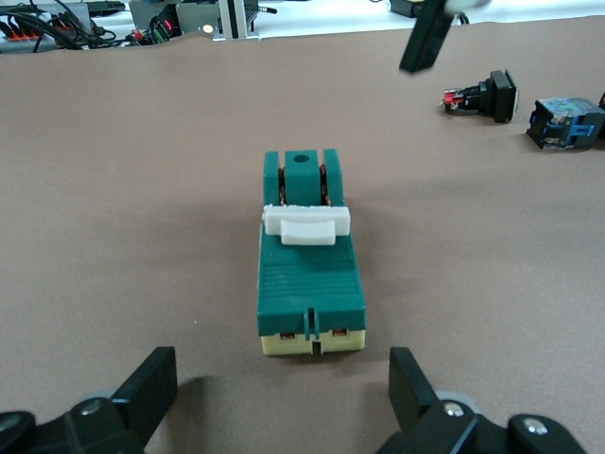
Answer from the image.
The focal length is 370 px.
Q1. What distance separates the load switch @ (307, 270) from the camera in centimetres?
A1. 15.6 cm

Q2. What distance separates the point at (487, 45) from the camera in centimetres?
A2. 54.9 cm

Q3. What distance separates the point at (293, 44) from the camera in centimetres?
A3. 59.2 cm

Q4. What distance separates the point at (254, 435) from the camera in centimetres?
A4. 13.2 cm

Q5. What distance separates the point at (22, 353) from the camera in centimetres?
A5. 16.3 cm

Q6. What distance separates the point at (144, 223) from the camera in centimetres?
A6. 23.5 cm

